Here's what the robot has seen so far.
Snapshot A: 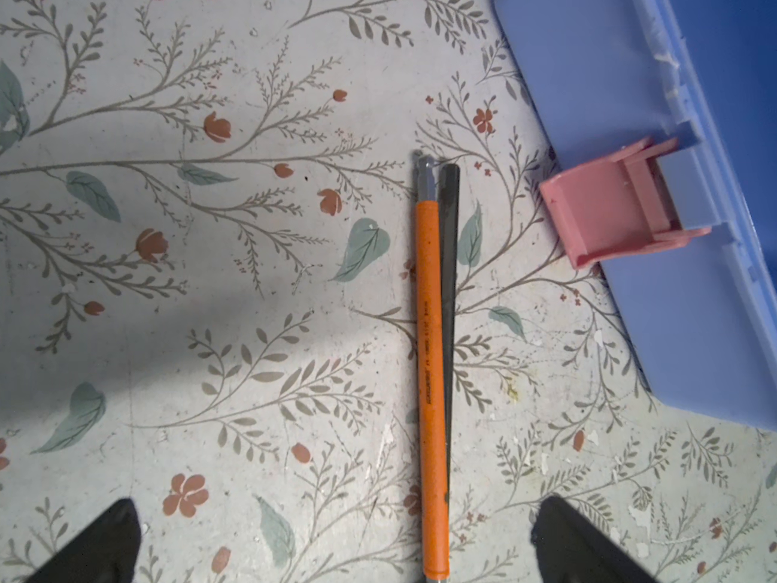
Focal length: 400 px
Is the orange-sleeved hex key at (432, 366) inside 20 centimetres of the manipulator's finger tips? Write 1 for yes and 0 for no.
1

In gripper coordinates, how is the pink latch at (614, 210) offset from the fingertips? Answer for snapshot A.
Right by 13.6 centimetres; up by 3.2 centimetres; forward by 12.7 centimetres

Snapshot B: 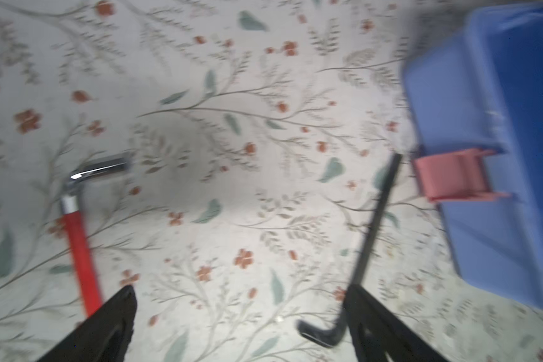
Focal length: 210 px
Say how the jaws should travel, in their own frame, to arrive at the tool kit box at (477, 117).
Right by 21.7 centimetres; up by 4.5 centimetres; forward by 13.0 centimetres

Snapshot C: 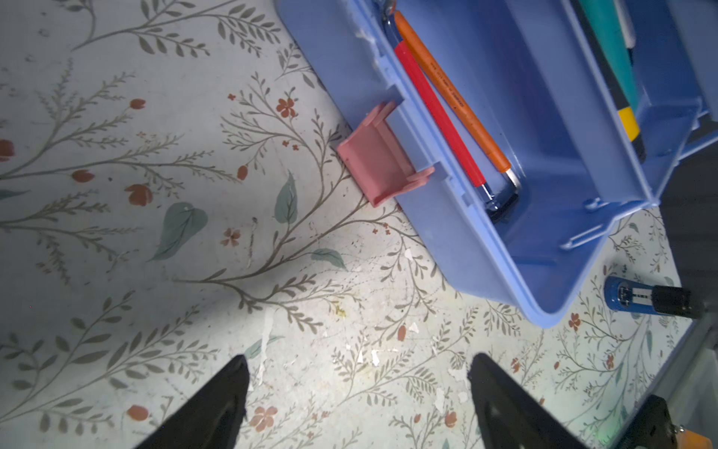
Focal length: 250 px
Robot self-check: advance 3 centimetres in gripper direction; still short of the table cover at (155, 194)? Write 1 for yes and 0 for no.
1

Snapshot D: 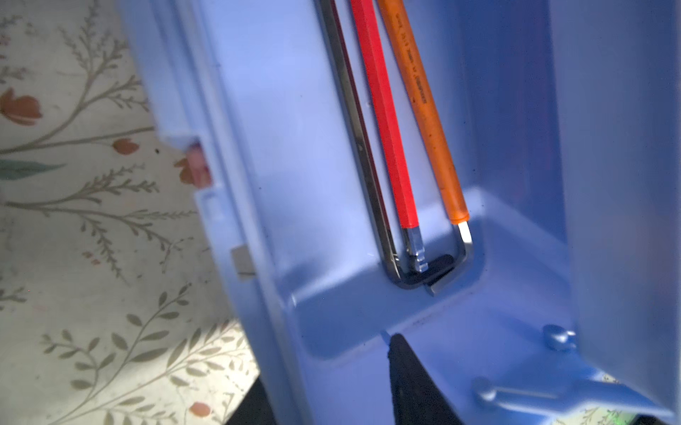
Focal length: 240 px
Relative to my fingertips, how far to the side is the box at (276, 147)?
Left by 2.8 centimetres

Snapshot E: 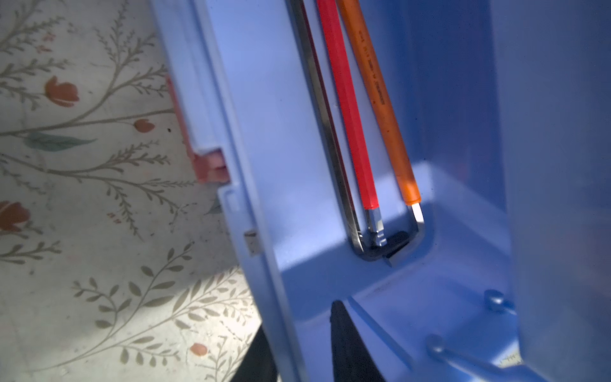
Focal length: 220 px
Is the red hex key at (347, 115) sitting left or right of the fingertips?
Right

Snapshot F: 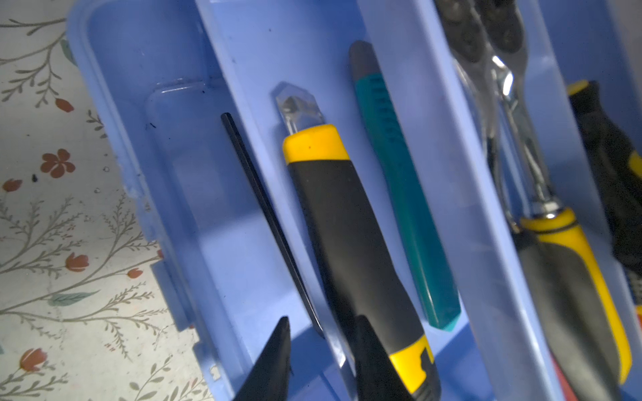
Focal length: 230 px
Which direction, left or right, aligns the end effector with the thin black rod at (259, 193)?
Left

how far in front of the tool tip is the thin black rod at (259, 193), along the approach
About 11.0 centimetres

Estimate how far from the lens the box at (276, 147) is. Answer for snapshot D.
About 11.1 centimetres

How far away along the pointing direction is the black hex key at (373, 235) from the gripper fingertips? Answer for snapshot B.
About 11.0 centimetres

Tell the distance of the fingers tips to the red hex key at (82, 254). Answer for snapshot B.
About 12.9 centimetres

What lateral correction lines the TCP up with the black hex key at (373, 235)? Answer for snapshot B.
Right by 14.1 centimetres

